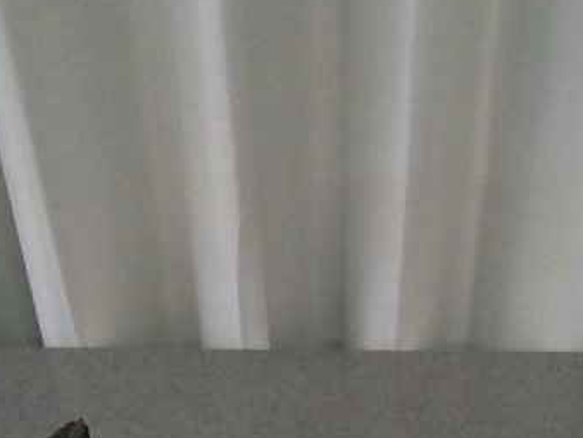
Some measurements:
What is the distance between the camera and the spot at <233, 30>?
A: 1.118 meters B: 0.528 meters C: 2.368 meters
B

Camera-to-spot at <563, 133> range?
A: 1.104 meters B: 0.557 meters C: 0.281 meters
B

Work out how far the spot at <442, 312> is from the camera's viewpoint.
A: 1.026 meters B: 0.650 meters
B

How far from the camera would you say the spot at <226, 92> is?
A: 0.928 meters B: 0.542 meters
B

